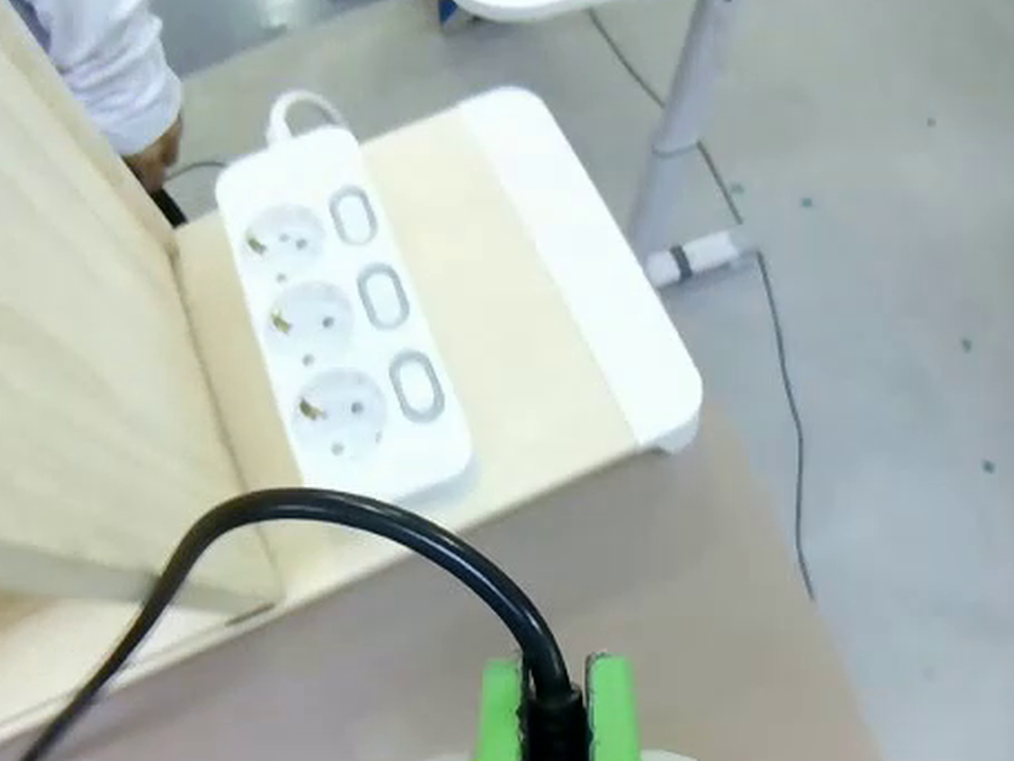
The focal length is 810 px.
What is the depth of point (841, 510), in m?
1.347
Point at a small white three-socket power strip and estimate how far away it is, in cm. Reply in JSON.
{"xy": [348, 319], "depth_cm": 31.6}
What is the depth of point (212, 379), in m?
0.354
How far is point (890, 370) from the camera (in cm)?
140.5
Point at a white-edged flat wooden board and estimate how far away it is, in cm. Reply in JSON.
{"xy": [570, 274], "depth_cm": 36.4}
